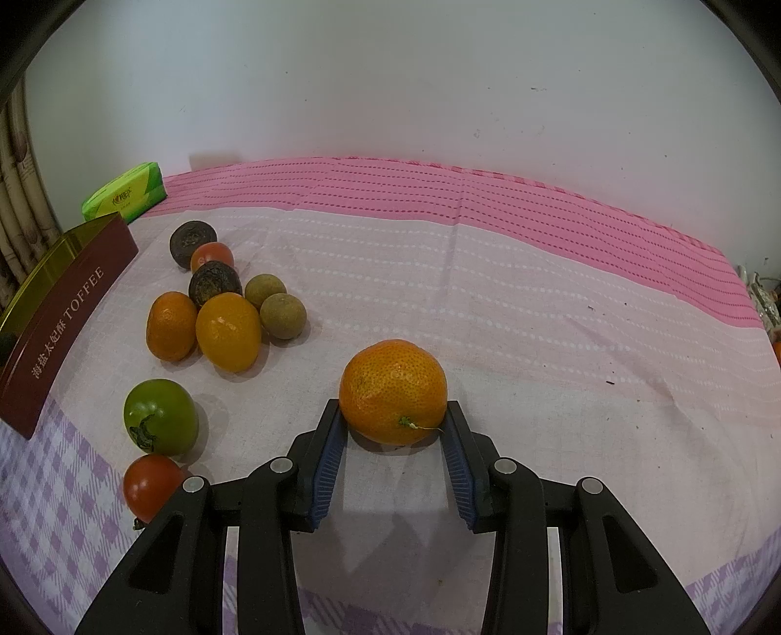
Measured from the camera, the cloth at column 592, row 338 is 6.1 inches away.
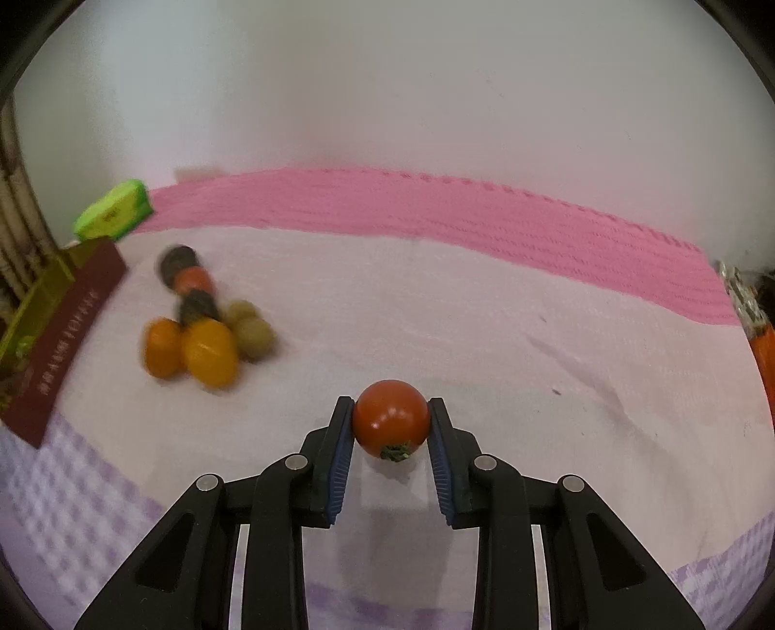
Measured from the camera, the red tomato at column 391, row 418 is 4.0 inches away.
